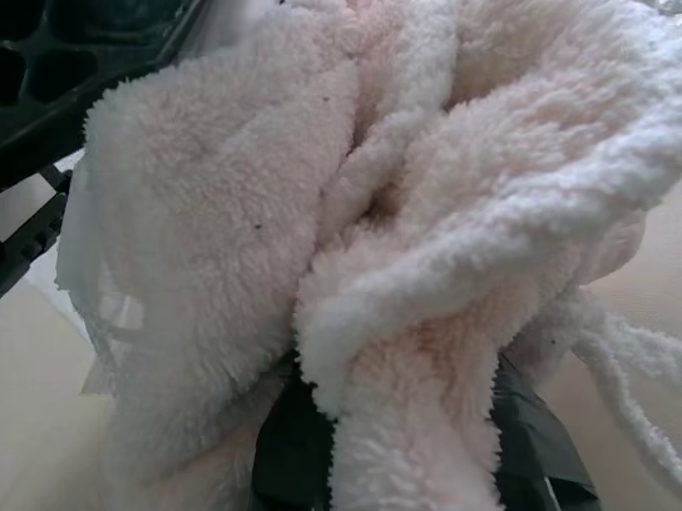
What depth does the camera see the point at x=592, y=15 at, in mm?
Close to 58 mm.
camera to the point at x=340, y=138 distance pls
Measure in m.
Estimated at 0.065 m.
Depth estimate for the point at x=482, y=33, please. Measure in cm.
About 6.4 cm from the camera.
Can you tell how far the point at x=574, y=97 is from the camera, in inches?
That's 2.1 in.
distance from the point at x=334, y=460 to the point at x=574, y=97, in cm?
About 4.8 cm.
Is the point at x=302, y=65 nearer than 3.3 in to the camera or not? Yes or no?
Yes
